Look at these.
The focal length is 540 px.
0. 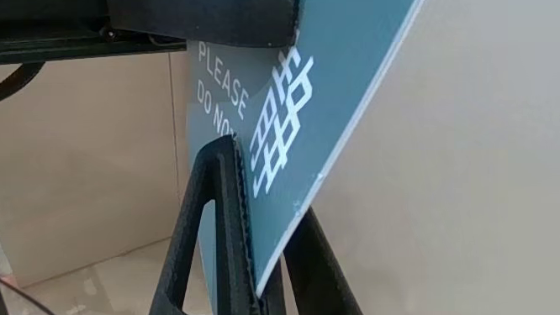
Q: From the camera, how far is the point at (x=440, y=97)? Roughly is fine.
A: Approx. 47 cm
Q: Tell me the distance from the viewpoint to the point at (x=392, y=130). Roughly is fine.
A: Approx. 53 cm
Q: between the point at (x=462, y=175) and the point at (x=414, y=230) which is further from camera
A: The point at (x=414, y=230)
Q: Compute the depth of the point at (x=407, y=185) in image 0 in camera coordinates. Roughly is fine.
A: Approx. 54 cm
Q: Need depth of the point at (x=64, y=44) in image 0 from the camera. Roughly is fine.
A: Approx. 16 cm
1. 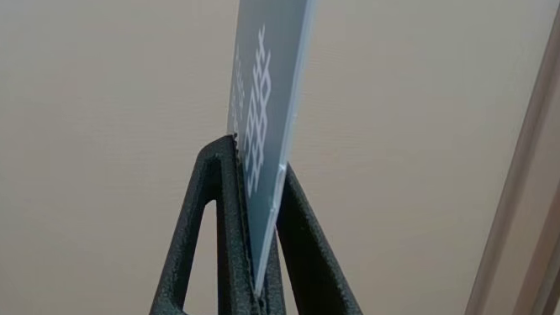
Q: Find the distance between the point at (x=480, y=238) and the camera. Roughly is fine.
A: Approx. 55 cm
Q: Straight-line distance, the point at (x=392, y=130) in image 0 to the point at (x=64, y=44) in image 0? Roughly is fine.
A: Approx. 41 cm
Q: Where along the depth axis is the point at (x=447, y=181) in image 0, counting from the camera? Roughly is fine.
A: Approx. 49 cm
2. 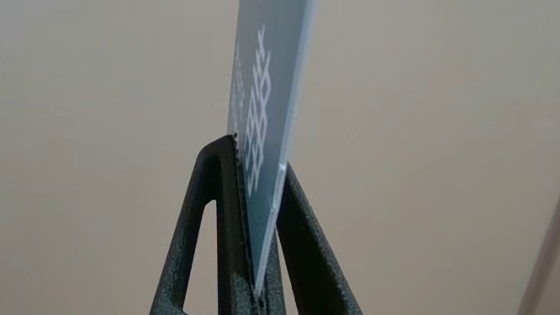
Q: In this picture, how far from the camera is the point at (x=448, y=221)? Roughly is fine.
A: Approx. 58 cm
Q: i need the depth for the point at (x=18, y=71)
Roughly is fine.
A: Approx. 48 cm
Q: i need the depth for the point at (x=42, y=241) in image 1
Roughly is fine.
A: Approx. 53 cm
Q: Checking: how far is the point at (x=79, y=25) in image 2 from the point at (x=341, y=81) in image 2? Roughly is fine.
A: Approx. 24 cm
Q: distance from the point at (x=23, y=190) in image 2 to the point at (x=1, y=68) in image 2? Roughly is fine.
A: Approx. 13 cm
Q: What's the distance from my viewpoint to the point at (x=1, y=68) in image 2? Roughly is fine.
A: Approx. 48 cm
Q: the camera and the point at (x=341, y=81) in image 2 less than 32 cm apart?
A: No
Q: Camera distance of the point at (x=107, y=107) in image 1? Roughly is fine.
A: Approx. 48 cm
